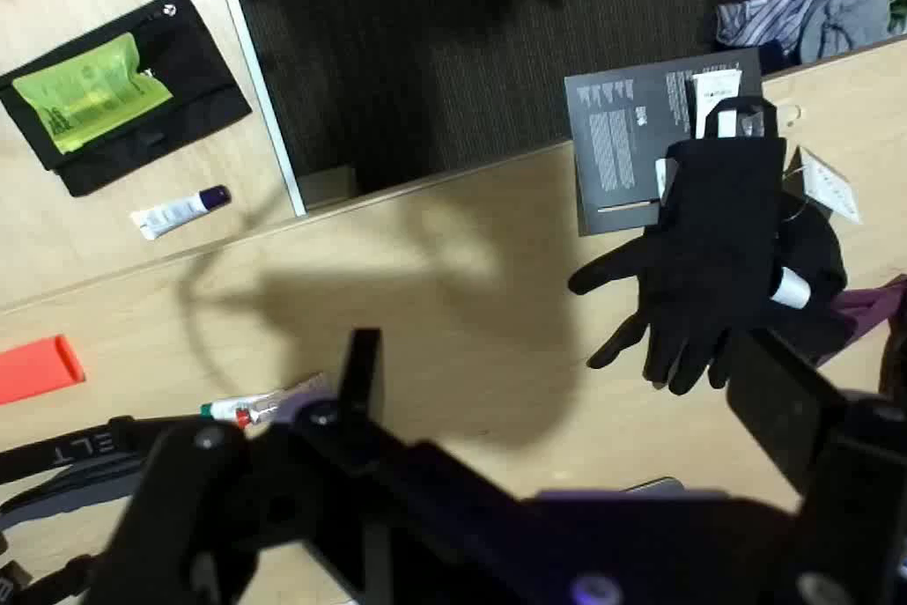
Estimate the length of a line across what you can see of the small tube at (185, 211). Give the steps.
Real size ~ 8.3 cm
Opposite edges: (138, 227), (230, 198)
Size in pixels = sqrt((230 - 138)**2 + (227 - 198)**2) = 96 px
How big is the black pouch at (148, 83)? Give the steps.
Real size ~ 16.6 cm
Opposite edges: (28, 142), (217, 50)
Size in pixels = sqrt((217 - 28)**2 + (142 - 50)**2) = 210 px
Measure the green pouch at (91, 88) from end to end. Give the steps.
Real size ~ 8.7 cm
Opposite edges: (39, 117), (139, 64)
Size in pixels = sqrt((139 - 39)**2 + (117 - 64)**2) = 113 px
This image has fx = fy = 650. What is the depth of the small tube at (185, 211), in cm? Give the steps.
Depth = focal length * real size / size in pixels = 650 * 8.3 / 96 = 56.2 cm
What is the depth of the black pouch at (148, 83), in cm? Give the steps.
Depth = focal length * real size / size in pixels = 650 * 16.6 / 210 = 51.4 cm
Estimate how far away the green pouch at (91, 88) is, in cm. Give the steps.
Depth = focal length * real size / size in pixels = 650 * 8.7 / 113 = 50.0 cm
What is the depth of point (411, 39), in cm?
119.4
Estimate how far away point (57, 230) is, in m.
0.56
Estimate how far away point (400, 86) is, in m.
1.22
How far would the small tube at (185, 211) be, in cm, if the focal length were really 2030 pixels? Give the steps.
Depth = focal length * real size / size in pixels = 2030 * 8.3 / 96 = 175.5 cm
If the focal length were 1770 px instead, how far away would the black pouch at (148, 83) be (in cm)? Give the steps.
Depth = focal length * real size / size in pixels = 1770 * 16.6 / 210 = 139.9 cm
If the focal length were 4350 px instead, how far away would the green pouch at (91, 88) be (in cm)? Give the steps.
Depth = focal length * real size / size in pixels = 4350 * 8.7 / 113 = 334.9 cm
